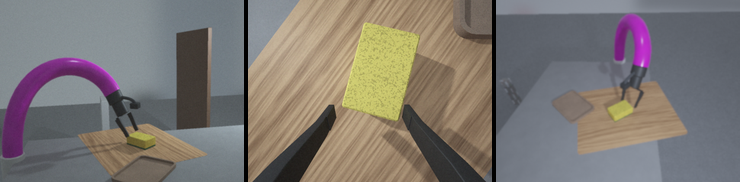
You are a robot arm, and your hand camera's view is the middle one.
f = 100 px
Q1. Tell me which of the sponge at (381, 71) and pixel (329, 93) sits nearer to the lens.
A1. sponge at (381, 71)

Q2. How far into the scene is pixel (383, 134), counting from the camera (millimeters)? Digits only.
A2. 153

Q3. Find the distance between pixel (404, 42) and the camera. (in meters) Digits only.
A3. 0.12

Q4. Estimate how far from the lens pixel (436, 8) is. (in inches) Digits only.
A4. 6

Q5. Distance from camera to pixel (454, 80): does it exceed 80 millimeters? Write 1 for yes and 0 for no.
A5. 1

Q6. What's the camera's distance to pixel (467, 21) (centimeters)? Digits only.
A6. 15

